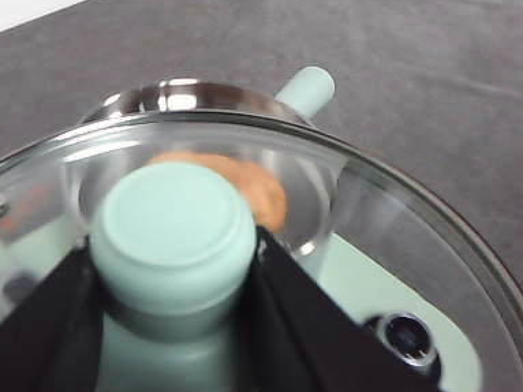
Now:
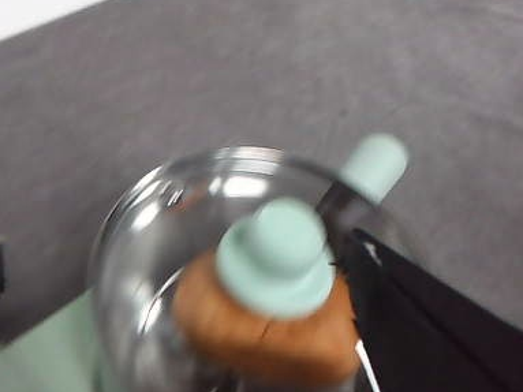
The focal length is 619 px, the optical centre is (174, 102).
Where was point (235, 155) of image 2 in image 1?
[184, 76]
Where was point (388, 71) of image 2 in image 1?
[344, 45]
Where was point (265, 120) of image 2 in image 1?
hidden
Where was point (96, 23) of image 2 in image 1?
[83, 17]
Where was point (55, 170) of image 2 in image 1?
[46, 129]
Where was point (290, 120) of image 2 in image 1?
[254, 86]
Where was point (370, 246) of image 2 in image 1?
on the gripper
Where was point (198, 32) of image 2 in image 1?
[175, 20]
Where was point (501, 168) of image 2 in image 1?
[443, 117]
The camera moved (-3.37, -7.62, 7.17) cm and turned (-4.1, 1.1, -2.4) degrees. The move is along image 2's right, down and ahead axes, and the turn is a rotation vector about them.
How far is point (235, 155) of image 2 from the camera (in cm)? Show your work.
In image 1: (184, 76)
Lens distortion: small
Corrected for the turn = (184, 76) rotated by (4.1, -1.1, 2.4) degrees = (174, 32)
Parallax in y = 32 - 155 = -123 px
Pixels from centre = 32 - 102 = -70 px
Depth = (focal length * move down - pixels from centre * move ahead) / parallax = (619 * (-7.62) - (-70) * 7.17) / (-123) = (-4716.78 - (-501.9)) / (-123) = -4214.88 / (-123) = 34.3 cm
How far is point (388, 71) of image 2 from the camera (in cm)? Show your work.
In image 1: (344, 45)
Lens distortion: small
Corrected for the turn = (344, 45) rotated by (4.1, -1.1, 2.4) degrees = (336, 7)
Parallax in y = 7 - 71 = -64 px
Pixels from centre = 7 - 102 = -95 px
Depth = (focal length * move down - pixels from centre * move ahead) / parallax = (619 * (-7.62) - (-95) * 7.17) / (-64) = (-4716.78 - (-681.15)) / (-64) = -4035.63 / (-64) = 63.1 cm
